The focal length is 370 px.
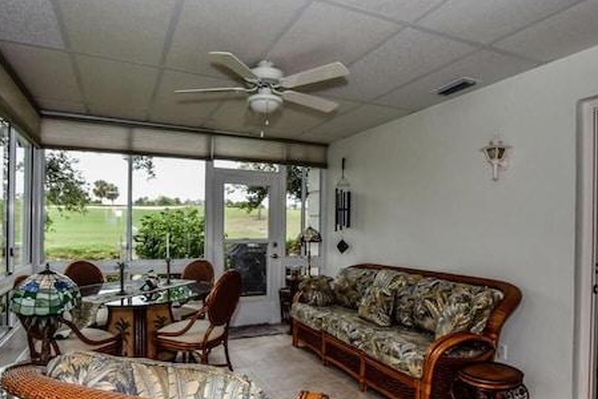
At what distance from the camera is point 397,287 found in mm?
3619

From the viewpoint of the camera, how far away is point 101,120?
13.7 feet

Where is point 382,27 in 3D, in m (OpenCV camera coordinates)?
(0.50, -1.05, 2.44)

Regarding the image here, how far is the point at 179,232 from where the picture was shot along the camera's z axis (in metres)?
4.75

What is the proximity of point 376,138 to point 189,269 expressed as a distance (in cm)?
278

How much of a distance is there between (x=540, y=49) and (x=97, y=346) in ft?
12.4

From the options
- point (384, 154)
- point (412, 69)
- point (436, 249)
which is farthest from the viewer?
point (384, 154)

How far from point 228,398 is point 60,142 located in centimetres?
412

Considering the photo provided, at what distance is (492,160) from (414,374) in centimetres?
185

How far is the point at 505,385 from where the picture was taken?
2.28 m

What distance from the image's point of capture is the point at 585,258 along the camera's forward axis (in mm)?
2731

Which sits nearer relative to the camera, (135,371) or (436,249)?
(135,371)

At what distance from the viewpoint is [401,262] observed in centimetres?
419

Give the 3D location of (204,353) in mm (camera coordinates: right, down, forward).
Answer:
(-803, 1301, 2986)

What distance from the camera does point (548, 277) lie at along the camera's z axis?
2.86 metres

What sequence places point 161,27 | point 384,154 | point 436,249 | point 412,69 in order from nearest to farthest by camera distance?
1. point 161,27
2. point 412,69
3. point 436,249
4. point 384,154

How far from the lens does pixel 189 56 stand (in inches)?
108

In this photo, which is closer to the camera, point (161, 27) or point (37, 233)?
point (161, 27)

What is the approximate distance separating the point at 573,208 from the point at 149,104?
3.73 m

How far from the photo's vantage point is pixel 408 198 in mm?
4188

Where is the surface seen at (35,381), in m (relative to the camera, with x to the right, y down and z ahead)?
(-0.69, 0.47, 0.88)

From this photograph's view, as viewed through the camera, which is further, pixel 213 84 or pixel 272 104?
pixel 213 84

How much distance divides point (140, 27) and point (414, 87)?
2274mm
